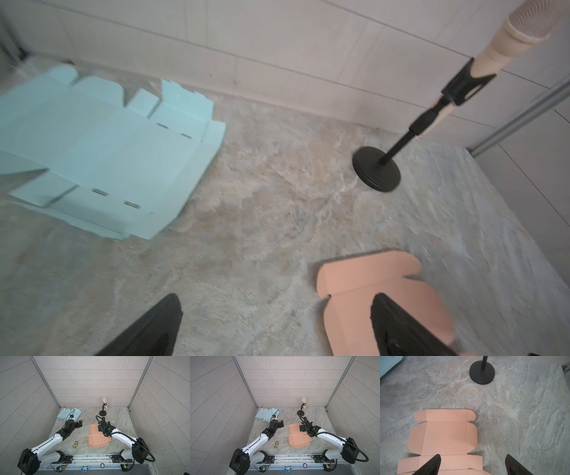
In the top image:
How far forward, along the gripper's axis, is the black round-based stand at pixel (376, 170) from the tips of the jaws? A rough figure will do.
34 cm
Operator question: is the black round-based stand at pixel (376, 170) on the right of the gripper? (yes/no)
Yes
